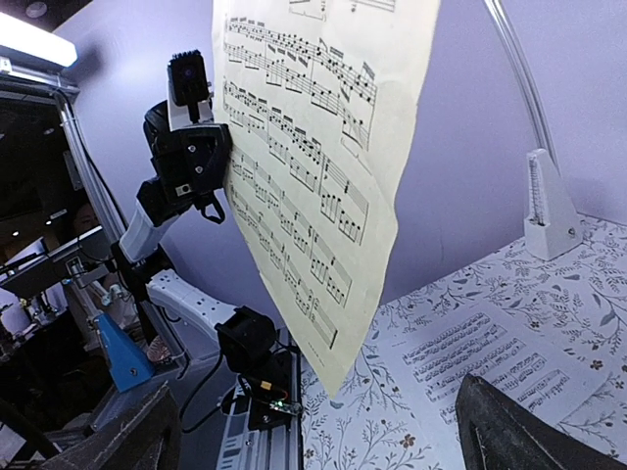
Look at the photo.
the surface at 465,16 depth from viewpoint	61.4 centimetres.
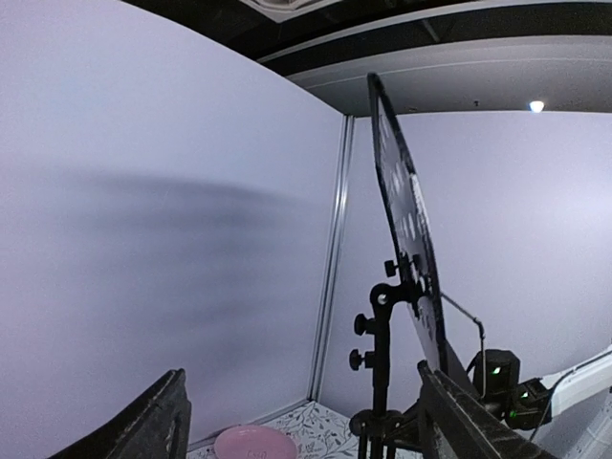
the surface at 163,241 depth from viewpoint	60.7 centimetres.
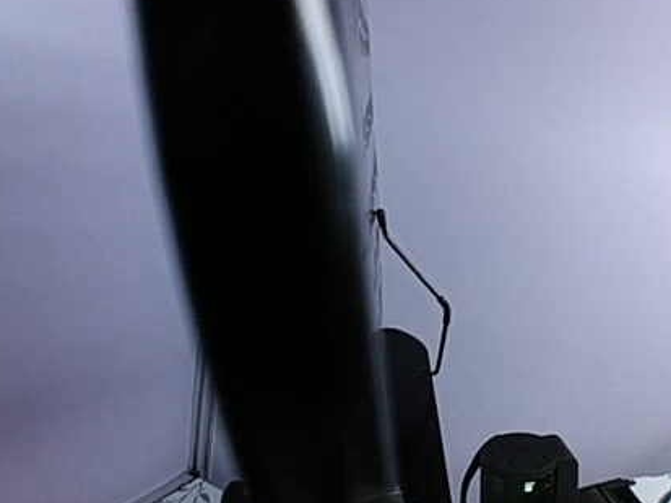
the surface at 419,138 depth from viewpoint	75.6 centimetres.
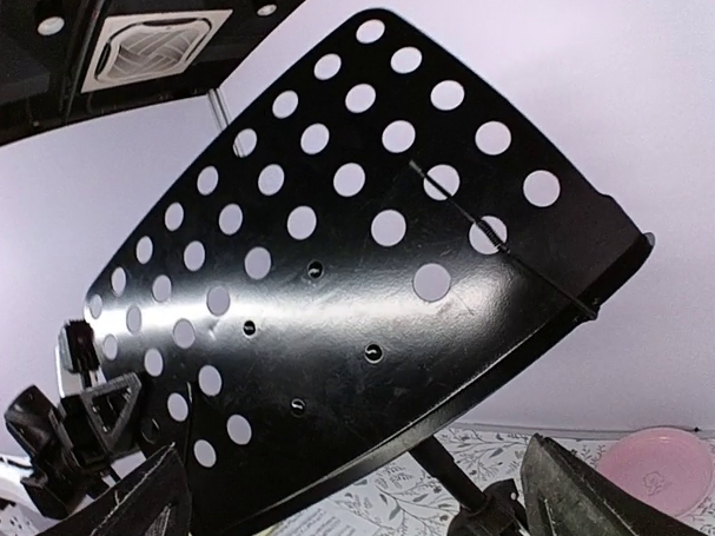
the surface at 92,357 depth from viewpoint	32.7 centimetres.
